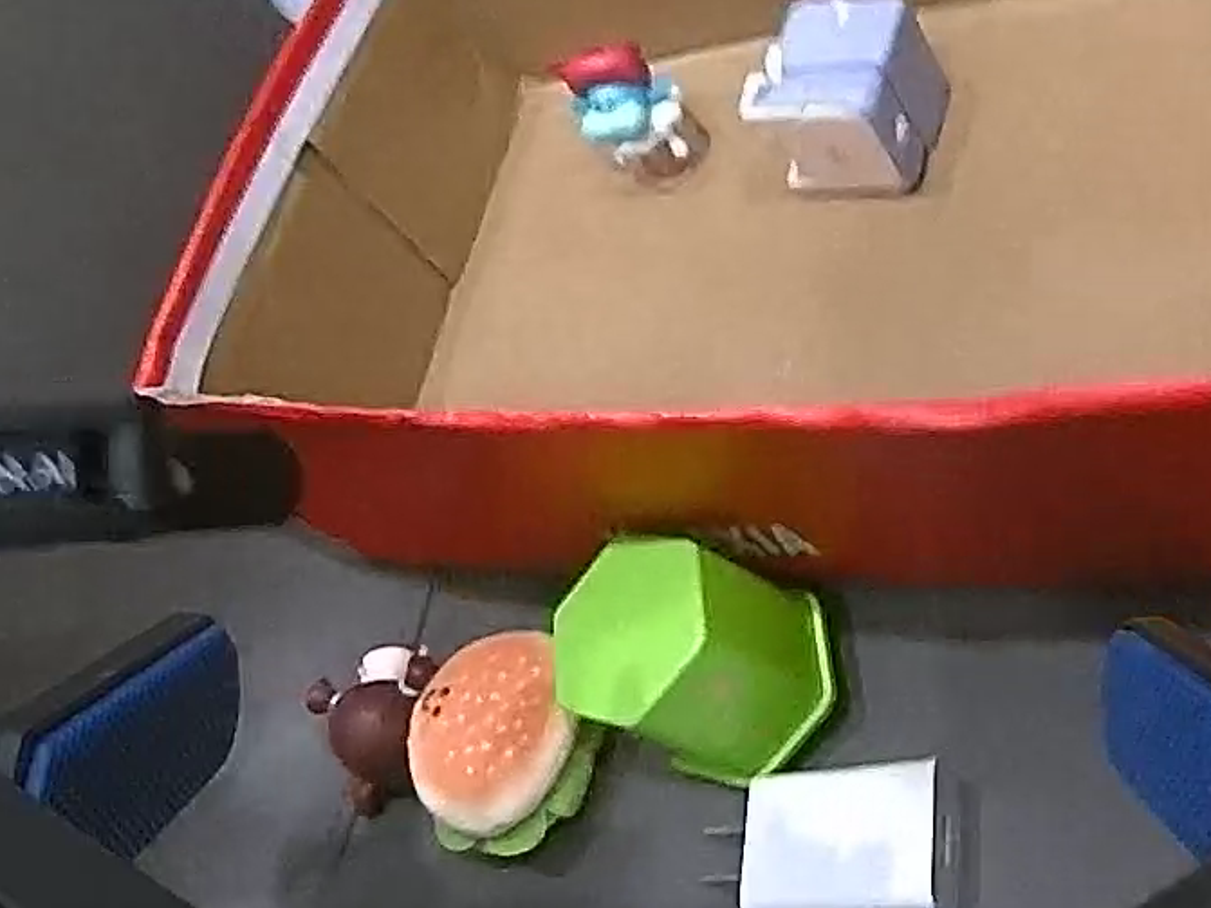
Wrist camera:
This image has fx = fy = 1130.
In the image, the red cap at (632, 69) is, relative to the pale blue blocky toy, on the left.
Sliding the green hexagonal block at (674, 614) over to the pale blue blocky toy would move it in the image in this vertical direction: up.
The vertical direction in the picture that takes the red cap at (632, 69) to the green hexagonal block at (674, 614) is down.
